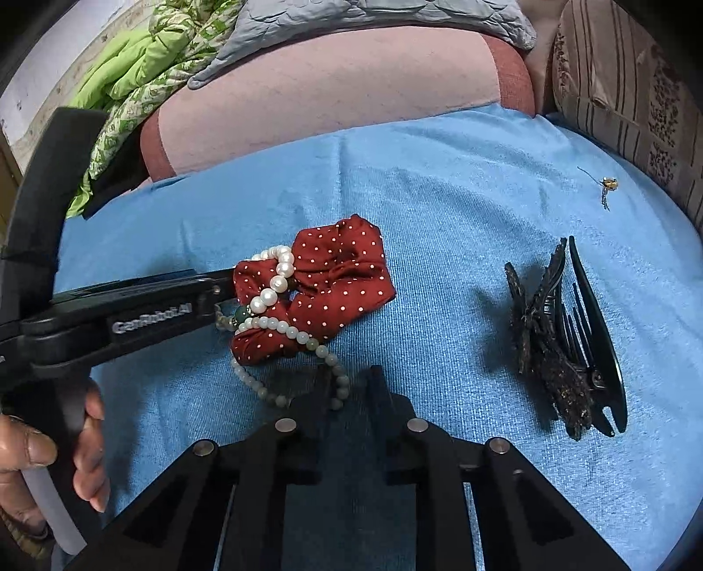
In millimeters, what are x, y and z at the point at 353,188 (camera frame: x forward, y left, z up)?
(220, -5, 100)

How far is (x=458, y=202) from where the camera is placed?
0.183 metres

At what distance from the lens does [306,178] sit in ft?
0.823

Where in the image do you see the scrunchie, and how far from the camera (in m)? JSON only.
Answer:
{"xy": [325, 281], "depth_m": 0.133}

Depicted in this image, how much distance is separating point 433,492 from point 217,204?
312 mm

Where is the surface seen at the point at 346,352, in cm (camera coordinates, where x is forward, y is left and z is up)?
(13.4, 0.1, -2.5)

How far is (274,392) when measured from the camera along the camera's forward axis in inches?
4.97

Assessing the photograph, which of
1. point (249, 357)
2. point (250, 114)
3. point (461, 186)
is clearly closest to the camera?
point (249, 357)

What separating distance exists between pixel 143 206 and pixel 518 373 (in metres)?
0.540

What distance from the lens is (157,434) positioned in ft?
0.386

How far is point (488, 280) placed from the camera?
14.1 centimetres

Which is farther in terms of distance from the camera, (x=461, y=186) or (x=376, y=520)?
(x=461, y=186)

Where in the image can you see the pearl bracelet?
(275, 281)

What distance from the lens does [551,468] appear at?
76 millimetres

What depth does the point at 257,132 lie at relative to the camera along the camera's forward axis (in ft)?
1.214

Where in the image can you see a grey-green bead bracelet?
(325, 356)

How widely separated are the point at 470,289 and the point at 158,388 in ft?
0.661

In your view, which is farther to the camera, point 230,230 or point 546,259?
point 230,230

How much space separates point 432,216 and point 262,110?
0.362m

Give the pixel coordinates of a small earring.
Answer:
(608, 185)

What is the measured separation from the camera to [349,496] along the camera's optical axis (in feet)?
0.299
